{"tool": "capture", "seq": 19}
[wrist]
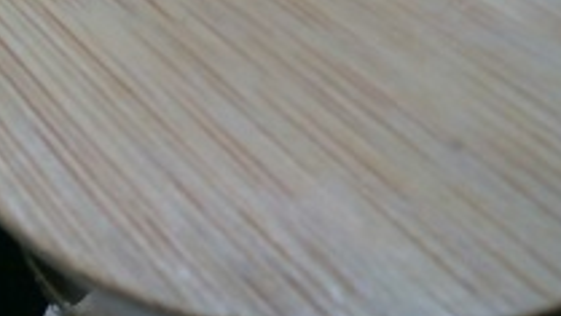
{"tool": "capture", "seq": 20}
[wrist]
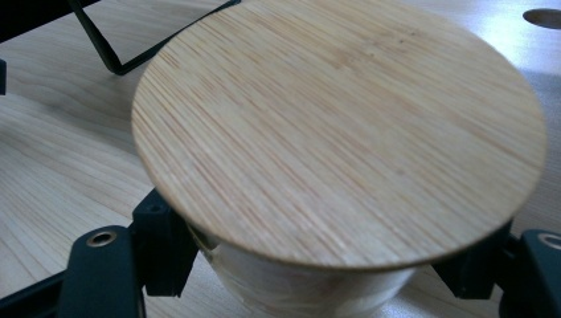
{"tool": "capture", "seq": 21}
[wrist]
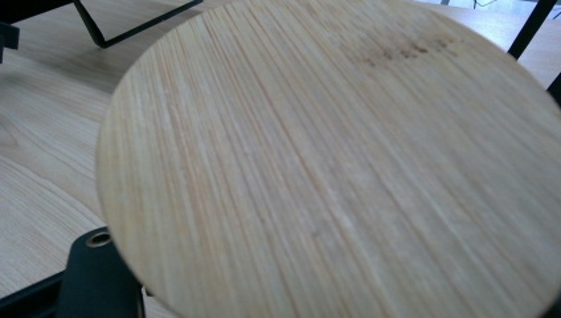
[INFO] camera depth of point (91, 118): 25.2 centimetres
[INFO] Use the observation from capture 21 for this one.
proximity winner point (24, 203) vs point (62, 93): Point (24, 203)
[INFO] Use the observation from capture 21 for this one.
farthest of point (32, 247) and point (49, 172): Point (49, 172)
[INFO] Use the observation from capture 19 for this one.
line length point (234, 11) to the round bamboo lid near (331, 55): 1.2 centimetres
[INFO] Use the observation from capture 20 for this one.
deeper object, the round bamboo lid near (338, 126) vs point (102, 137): Point (102, 137)
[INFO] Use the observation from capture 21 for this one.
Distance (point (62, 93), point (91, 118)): 6.5 centimetres
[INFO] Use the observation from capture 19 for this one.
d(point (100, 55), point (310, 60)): 2.1 centimetres
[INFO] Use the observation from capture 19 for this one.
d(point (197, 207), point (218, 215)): 0.2 centimetres
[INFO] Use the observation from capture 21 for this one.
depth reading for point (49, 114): 25.9 centimetres
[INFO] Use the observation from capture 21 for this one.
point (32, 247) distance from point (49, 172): 6.3 centimetres
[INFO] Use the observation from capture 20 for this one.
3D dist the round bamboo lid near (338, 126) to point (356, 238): 2.3 centimetres
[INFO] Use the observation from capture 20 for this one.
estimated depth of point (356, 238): 4.7 centimetres
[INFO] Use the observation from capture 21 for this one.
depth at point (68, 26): 40.5 centimetres
